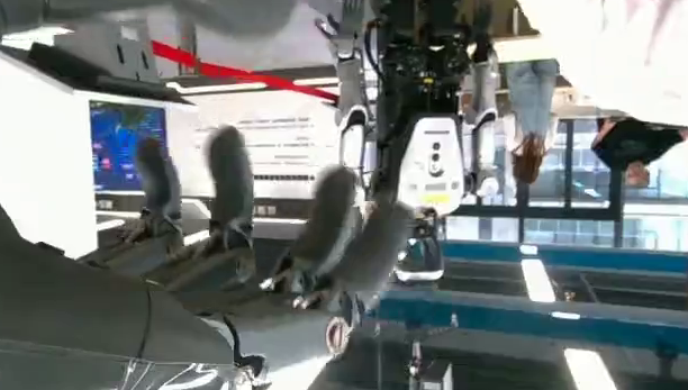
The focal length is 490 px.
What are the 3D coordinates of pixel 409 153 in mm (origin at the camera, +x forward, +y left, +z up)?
(1821, -236, 153)

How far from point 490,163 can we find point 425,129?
368mm

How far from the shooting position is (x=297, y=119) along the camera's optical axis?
25.706ft

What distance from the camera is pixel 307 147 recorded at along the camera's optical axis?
7.873 metres

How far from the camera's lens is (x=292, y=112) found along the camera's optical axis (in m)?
7.831

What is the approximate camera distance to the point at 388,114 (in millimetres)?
1877

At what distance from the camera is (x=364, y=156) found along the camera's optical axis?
6.090 ft

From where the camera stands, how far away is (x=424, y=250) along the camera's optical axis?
198.8 centimetres

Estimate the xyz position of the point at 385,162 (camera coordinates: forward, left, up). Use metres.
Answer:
(1.893, -0.152, 0.126)

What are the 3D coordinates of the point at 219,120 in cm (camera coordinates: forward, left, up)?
(818.5, 214.1, 127.3)

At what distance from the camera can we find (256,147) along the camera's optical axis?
8081 mm

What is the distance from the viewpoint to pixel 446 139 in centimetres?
183.3

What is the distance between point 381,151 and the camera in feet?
6.249
